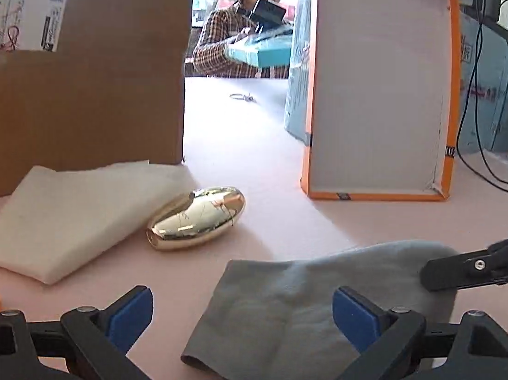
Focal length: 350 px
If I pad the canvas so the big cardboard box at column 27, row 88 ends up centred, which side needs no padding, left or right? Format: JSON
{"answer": "right"}
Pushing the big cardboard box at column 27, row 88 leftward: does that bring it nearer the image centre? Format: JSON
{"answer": "no"}
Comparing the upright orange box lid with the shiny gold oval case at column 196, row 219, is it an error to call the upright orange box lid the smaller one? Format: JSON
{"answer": "yes"}
